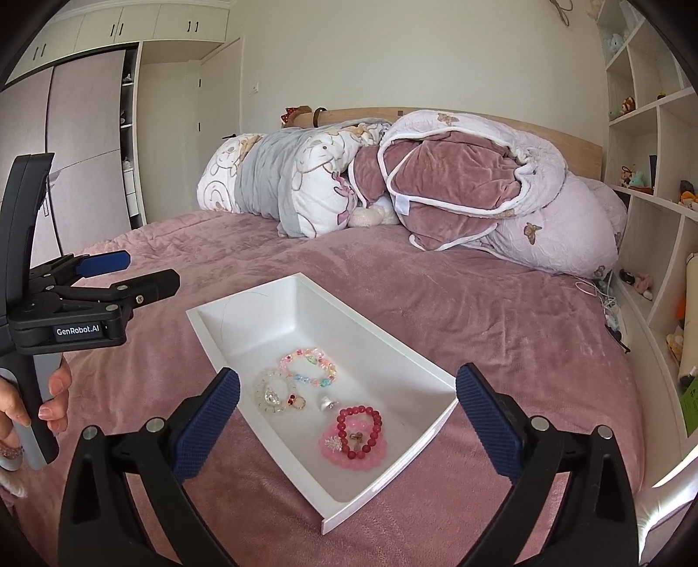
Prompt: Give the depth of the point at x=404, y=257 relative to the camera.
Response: Approx. 708 mm.

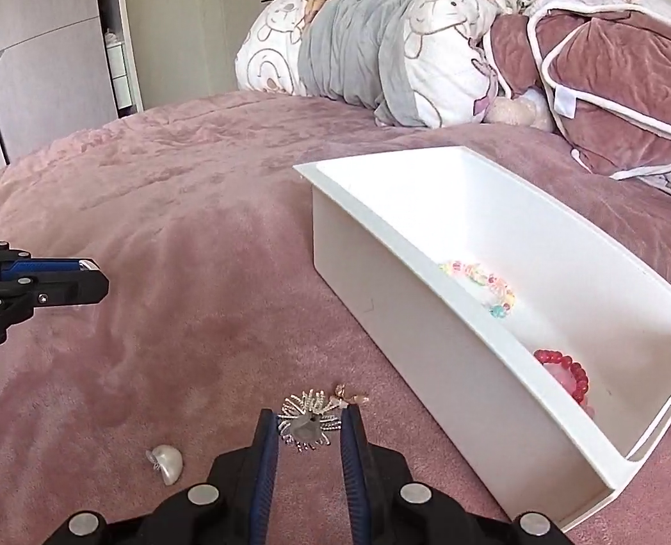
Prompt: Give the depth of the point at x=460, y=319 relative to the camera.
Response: Approx. 177 mm.

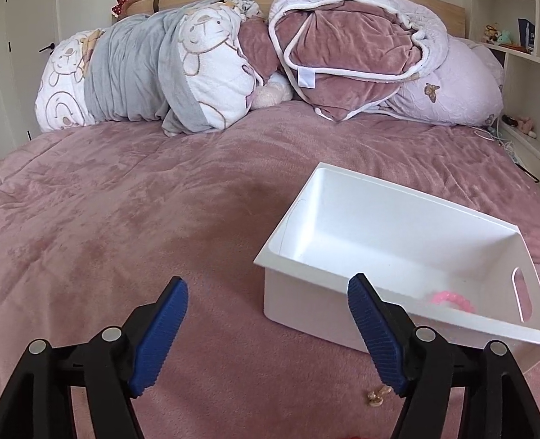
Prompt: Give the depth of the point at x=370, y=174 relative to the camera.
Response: Approx. 541 mm.

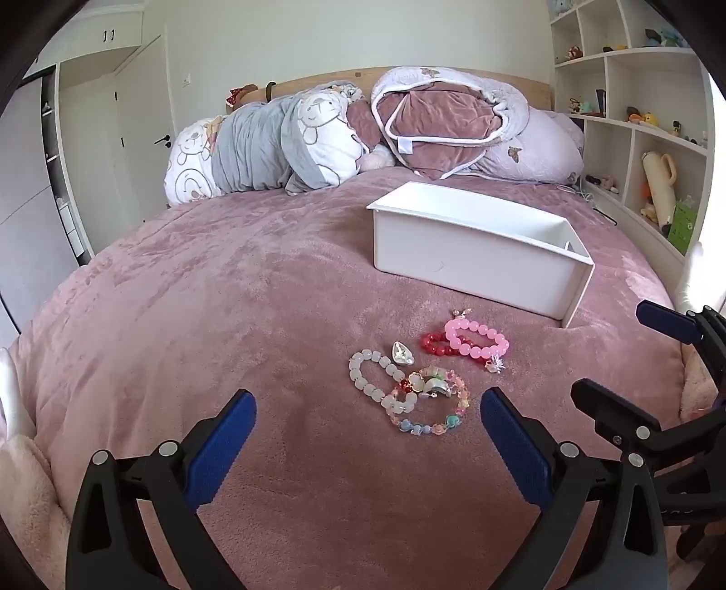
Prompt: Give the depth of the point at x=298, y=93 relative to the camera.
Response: Approx. 823 mm.

